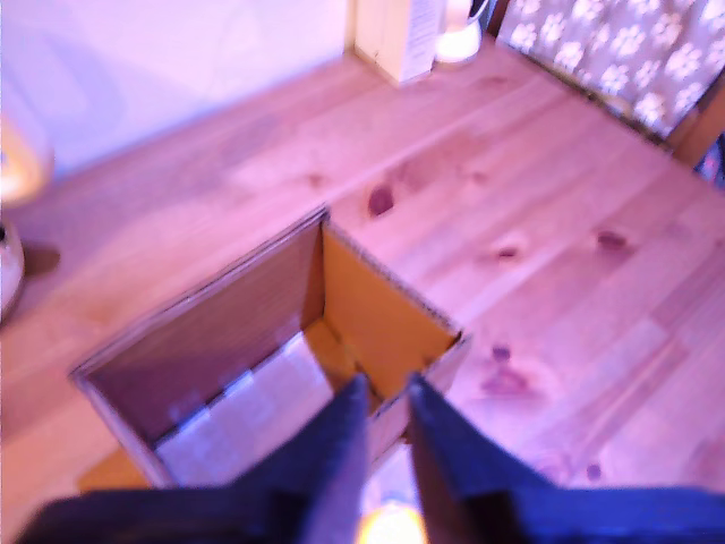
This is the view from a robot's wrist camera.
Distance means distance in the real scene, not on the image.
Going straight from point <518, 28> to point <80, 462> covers 67.3 centimetres.
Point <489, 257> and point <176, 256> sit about 29.3 centimetres from each other.
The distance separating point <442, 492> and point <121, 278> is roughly 43.5 centimetres.
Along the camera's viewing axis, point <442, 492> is 8.5 centimetres out.
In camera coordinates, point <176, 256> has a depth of 46.9 centimetres.
